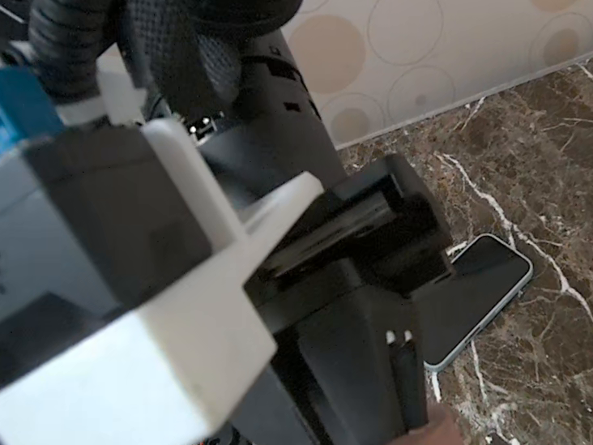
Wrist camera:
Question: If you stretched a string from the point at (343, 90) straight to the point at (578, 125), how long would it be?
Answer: about 322 mm

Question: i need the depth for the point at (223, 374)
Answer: about 87 mm

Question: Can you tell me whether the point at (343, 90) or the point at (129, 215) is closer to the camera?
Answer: the point at (129, 215)

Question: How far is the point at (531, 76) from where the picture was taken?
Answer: about 778 mm

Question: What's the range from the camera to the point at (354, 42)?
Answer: about 728 mm

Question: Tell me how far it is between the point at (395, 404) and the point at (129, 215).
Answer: about 93 mm

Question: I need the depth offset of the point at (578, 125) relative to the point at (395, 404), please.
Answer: about 479 mm

